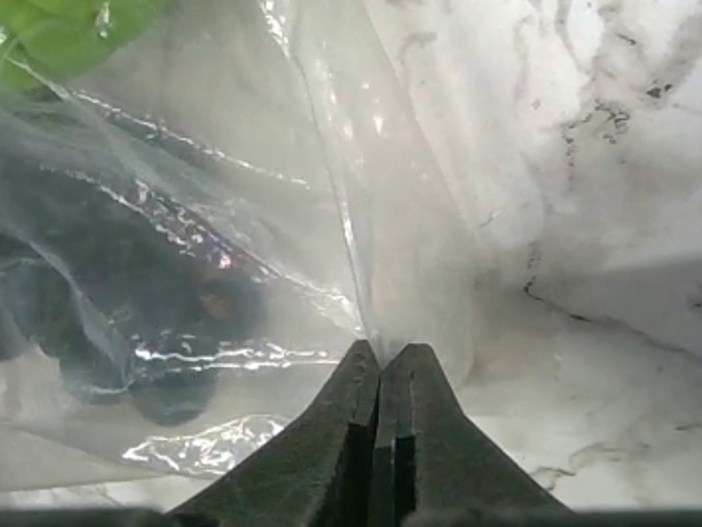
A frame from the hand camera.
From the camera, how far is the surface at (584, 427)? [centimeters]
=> Approx. 15.5 centimeters.
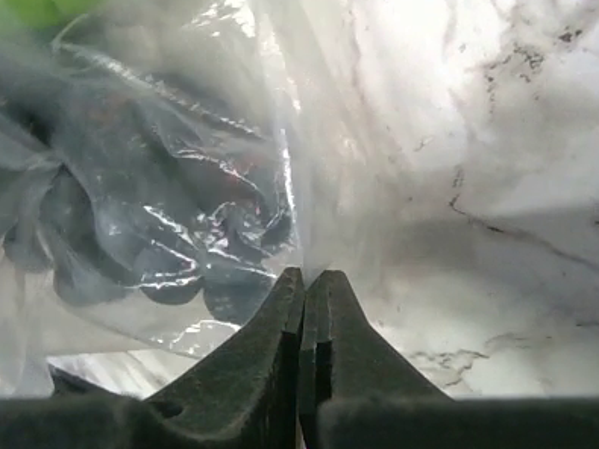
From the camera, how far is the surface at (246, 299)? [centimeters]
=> Approx. 18.7 centimeters.
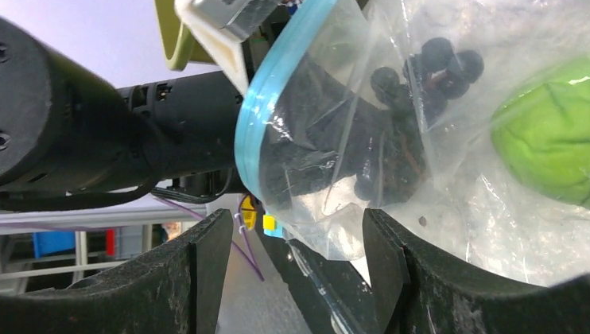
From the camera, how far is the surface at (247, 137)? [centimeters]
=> Approx. 16.2 centimeters.
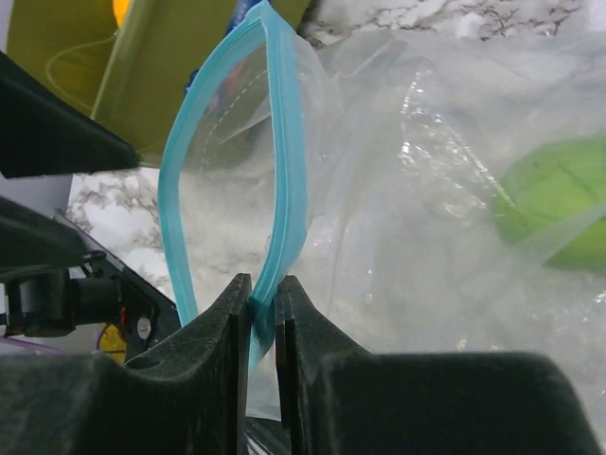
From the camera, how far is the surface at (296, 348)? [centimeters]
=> Approx. 8.2 centimeters.
